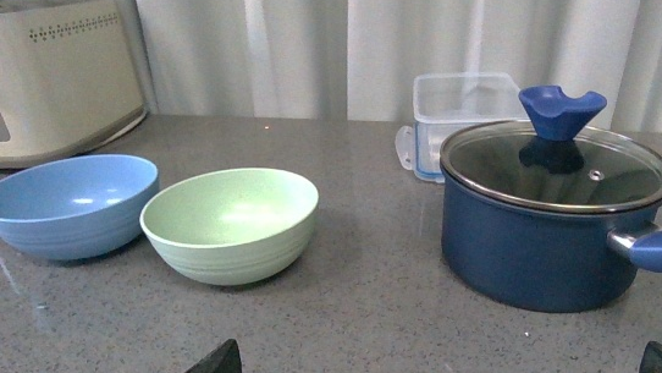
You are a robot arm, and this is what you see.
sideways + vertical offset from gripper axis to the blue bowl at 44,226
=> Left: 0.272 metres, then down: 0.102 metres
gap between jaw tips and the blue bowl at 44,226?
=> Around 0.381 metres
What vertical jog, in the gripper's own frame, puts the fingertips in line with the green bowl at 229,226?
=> Down: 0.137 metres
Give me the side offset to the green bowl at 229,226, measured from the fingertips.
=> Left: 0.156 metres
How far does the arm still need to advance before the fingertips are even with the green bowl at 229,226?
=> Around 0.313 metres
